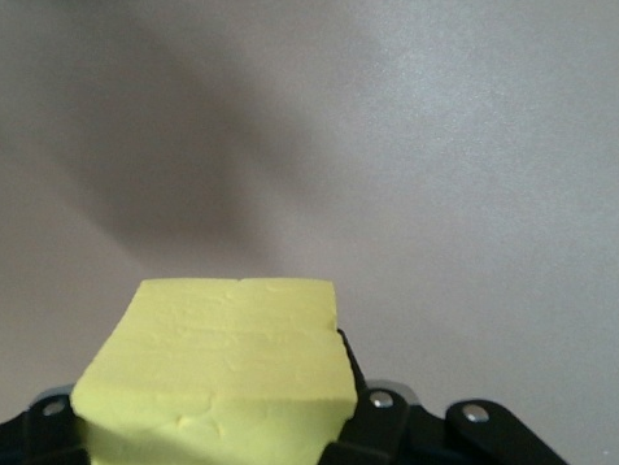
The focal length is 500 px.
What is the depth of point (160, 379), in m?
0.110
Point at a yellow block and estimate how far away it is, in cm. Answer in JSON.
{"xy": [219, 377], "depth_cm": 11.1}
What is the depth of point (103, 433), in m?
0.106
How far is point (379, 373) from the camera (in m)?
0.275
